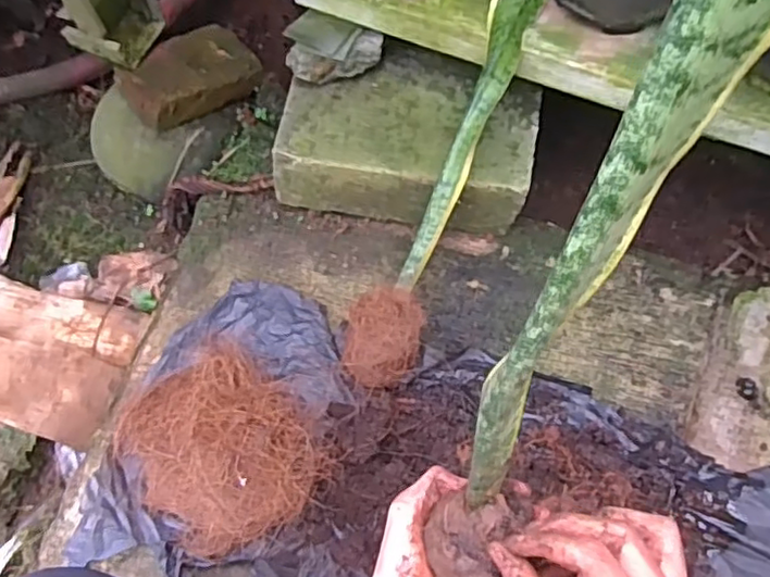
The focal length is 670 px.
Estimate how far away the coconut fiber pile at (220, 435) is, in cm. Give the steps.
Edge pixels: (167, 374), (276, 531)
Physical size ~ 17.5 cm
Apparent size = sqrt((276 - 167)**2 + (531 - 374)**2) = 191 px
Distance from the camera = focal length * physical size / apparent size = 670 * 17.5 / 191 = 61.4 cm
